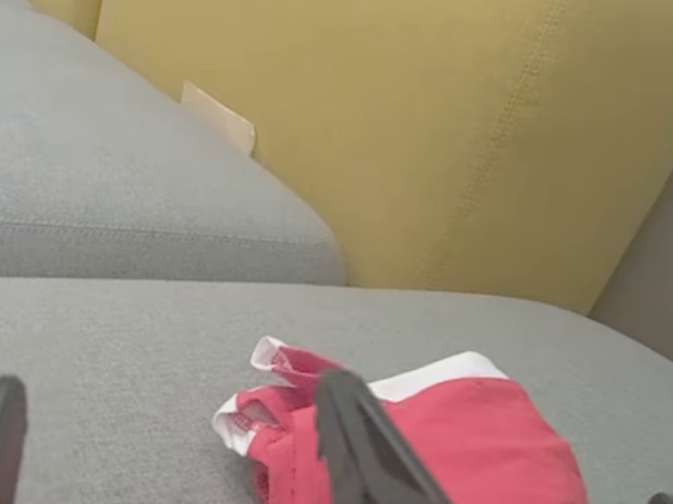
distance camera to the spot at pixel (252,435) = 287mm
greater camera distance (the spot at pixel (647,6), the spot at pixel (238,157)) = the spot at pixel (238,157)
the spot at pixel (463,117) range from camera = 800mm
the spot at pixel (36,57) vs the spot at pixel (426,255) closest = the spot at pixel (426,255)
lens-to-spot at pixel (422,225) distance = 830mm
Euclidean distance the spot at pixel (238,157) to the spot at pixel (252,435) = 684mm
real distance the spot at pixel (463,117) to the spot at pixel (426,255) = 142mm
